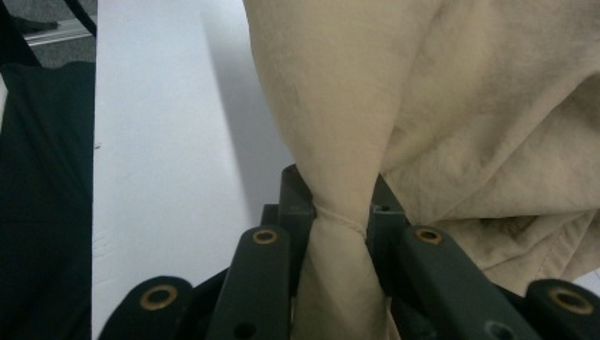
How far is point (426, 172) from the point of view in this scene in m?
0.101

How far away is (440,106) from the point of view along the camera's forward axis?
10.5 cm

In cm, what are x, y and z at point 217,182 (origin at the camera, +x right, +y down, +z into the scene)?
(-3.8, 0.6, 14.4)

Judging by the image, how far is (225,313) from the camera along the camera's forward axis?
5.0 centimetres

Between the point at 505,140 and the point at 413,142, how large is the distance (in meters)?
0.028

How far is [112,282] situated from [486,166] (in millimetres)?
146

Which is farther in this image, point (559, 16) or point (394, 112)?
point (559, 16)

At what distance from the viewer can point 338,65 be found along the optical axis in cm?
7.7

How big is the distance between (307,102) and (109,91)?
13.8 cm

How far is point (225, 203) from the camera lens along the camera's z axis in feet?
0.458

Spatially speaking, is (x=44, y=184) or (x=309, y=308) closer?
(x=309, y=308)

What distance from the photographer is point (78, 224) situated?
0.761 feet

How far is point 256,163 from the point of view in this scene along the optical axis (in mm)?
149

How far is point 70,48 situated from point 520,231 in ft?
4.484

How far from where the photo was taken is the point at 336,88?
3.04 inches

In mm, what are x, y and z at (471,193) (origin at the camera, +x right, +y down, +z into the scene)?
(54, 7, 95)

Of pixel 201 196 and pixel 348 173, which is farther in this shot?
pixel 201 196

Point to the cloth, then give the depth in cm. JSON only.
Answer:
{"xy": [347, 142], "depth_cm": 7.8}
